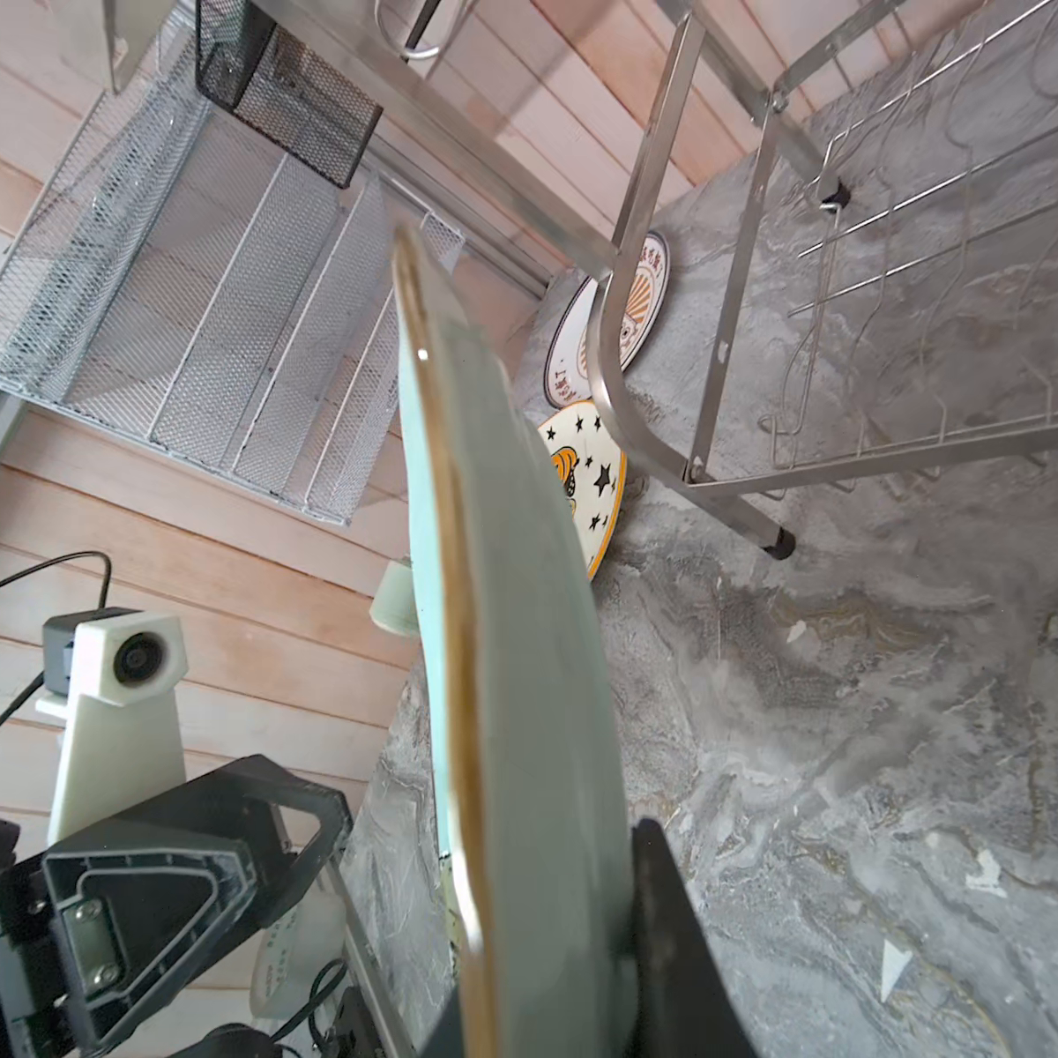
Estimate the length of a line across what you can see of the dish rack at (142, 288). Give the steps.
Actual size ≈ 33.6 cm
Edges: (152, 448), (304, 77)
Size in the image = √((304 - 152)² + (448 - 77)²) = 401 px
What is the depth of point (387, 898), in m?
0.53
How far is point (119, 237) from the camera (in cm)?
53.1
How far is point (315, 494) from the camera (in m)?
0.58
